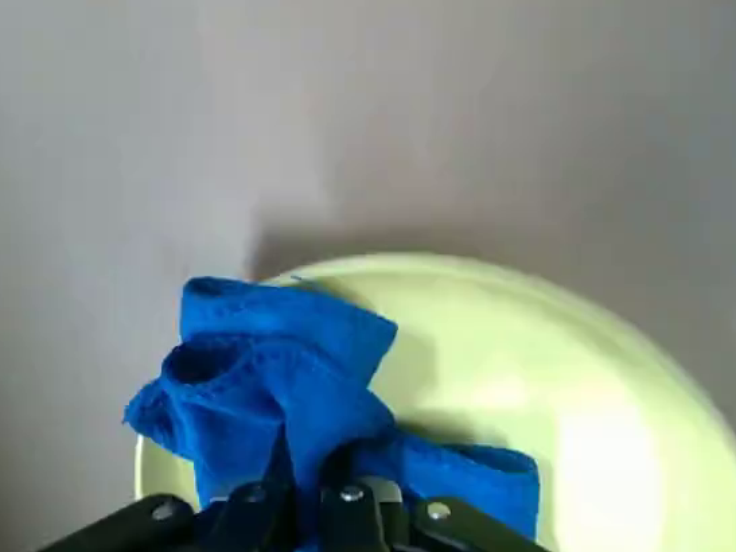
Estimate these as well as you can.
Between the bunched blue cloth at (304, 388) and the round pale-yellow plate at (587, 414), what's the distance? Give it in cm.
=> Approx. 8.2 centimetres.
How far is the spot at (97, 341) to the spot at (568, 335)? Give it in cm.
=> Approx. 15.7 centimetres.
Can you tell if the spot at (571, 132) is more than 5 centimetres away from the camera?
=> Yes.
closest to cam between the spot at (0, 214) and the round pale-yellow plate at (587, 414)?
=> The round pale-yellow plate at (587, 414).
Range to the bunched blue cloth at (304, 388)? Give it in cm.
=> Approx. 13.1 centimetres.
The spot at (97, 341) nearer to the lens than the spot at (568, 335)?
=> No.
